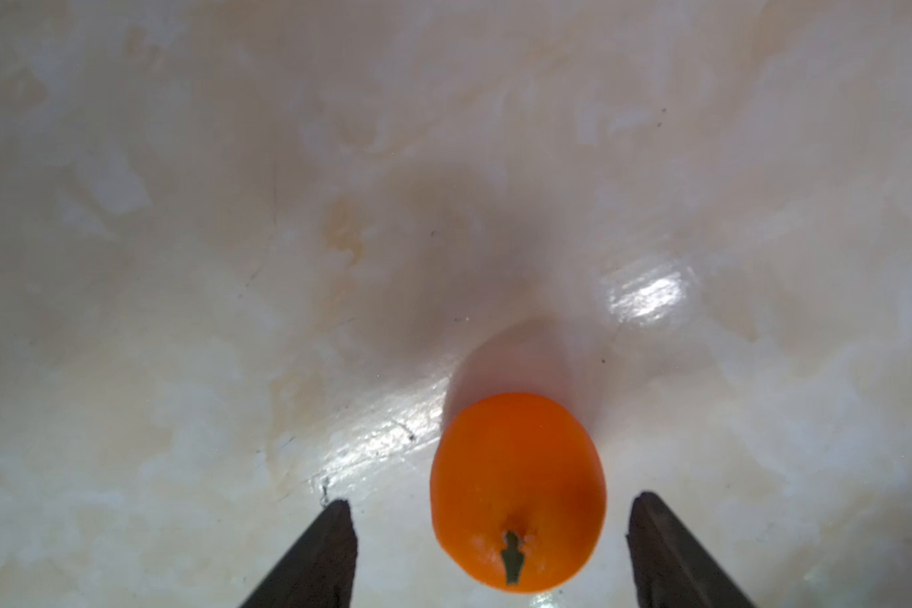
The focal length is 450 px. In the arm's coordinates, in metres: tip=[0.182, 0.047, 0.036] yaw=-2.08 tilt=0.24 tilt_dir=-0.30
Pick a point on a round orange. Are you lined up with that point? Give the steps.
Round orange: pixel (516, 472)
Going straight down, the gripper lands at: (487, 513)
Error right in the picture ≈ 0.005 m
Error up in the picture ≈ 0.009 m
Picture right, in the arm's axes = (cos(yaw), sin(yaw)) = (cos(-2.08), sin(-2.08)) = (-0.487, -0.873)
Picture up, in the arm's axes = (-sin(yaw), cos(yaw)) = (0.873, -0.487)
Move = error right · picture right + error up · picture up = 0.005 · (-0.487, -0.873) + 0.009 · (0.873, -0.487) = (0.005, -0.009) m
New position = tip + move = (0.182, 0.047) + (0.005, -0.009) = (0.187, 0.038) m
Distance to move = √(0.005² + (-0.009)²) = 0.010 m
Lined up (within 0.02 m)? 0.010 < 0.02, so yes
